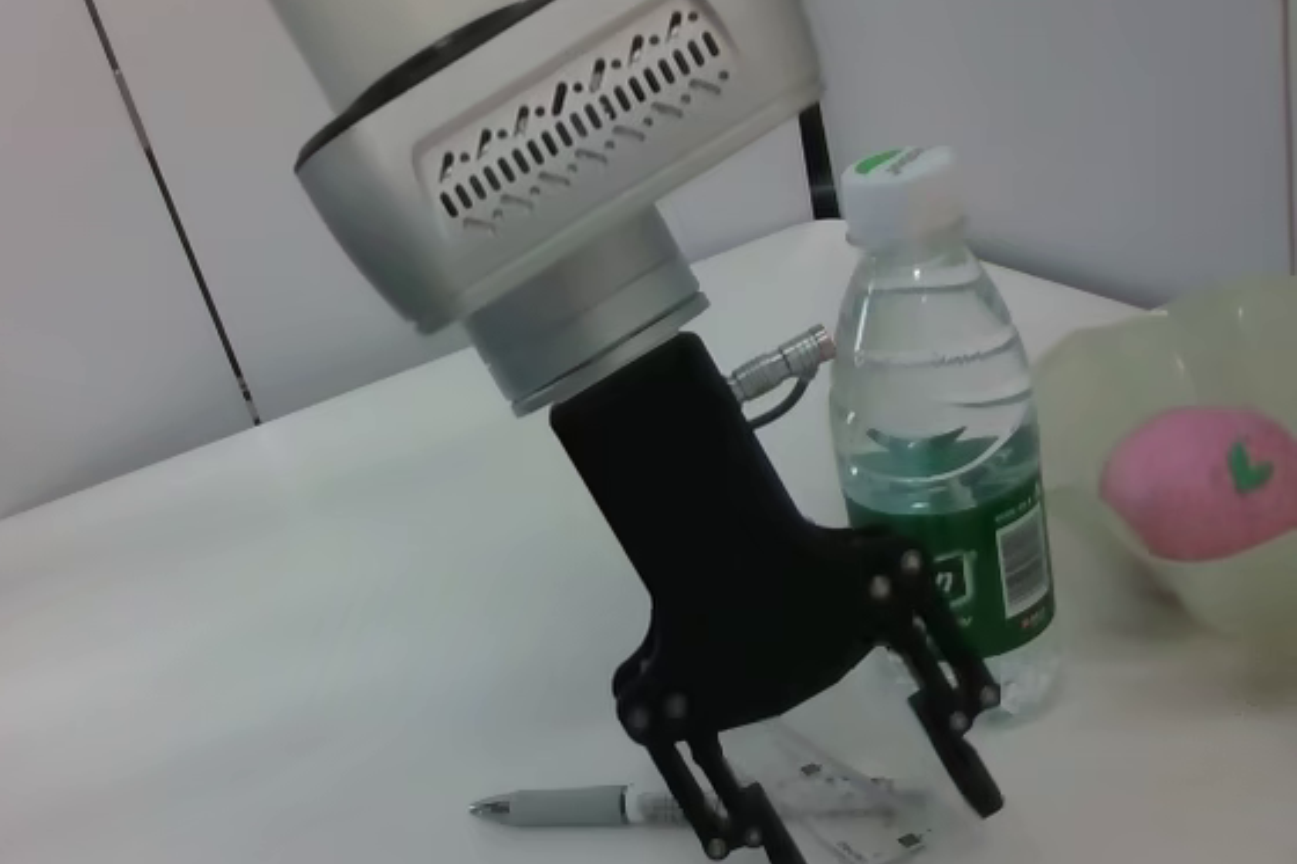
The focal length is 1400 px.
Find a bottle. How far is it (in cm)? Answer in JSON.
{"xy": [948, 466], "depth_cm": 40.5}
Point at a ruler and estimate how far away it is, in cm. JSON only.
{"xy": [858, 804], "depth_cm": 42.7}
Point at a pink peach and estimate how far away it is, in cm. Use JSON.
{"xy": [1198, 480], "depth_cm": 45.3}
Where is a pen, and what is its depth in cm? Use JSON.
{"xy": [568, 804], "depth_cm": 45.5}
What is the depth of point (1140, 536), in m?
0.462
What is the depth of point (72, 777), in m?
0.565
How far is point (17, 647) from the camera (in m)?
0.684
